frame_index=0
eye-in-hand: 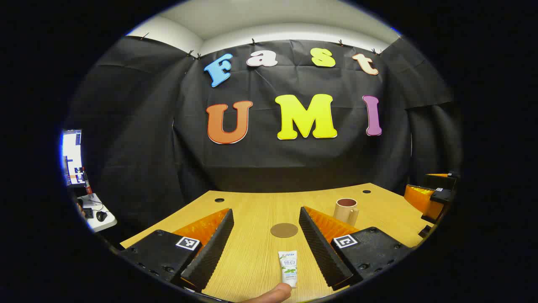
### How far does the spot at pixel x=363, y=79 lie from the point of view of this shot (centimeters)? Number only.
61.9

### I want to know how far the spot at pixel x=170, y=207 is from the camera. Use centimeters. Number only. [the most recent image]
62.4

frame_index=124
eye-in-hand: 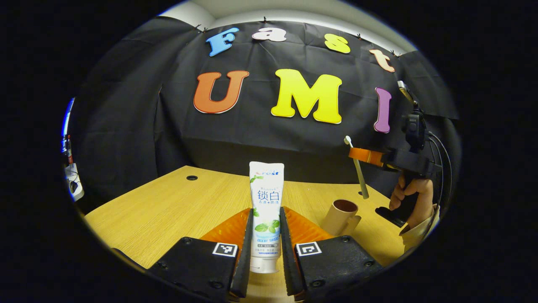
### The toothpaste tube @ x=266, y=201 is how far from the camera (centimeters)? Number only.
12.8

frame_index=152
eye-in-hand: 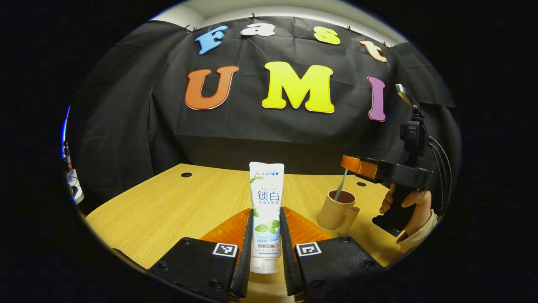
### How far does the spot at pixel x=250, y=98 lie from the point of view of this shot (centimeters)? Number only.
58.9

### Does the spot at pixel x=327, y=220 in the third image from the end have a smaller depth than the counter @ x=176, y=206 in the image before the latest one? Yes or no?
Yes

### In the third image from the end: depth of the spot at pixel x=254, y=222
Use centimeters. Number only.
41.6

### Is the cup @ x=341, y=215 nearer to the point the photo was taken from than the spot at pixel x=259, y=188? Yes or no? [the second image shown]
No

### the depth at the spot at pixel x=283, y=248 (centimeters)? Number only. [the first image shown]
27.4

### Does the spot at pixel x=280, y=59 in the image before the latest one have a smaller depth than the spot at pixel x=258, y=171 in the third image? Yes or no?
No

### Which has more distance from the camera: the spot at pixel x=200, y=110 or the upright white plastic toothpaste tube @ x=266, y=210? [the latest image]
spot at pixel x=200, y=110

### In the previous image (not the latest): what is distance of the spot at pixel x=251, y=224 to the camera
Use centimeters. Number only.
11.2

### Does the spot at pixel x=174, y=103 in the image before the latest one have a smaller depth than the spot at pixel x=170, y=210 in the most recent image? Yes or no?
No

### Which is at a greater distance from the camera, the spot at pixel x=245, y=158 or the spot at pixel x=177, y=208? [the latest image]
spot at pixel x=245, y=158

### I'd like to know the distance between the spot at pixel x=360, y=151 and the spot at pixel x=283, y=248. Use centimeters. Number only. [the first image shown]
75.2

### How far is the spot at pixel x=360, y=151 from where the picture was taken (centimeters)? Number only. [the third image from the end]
69.2

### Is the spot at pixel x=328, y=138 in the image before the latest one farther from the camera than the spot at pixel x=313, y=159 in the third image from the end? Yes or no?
No

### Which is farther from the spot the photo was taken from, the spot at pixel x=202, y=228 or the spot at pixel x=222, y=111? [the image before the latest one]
spot at pixel x=222, y=111

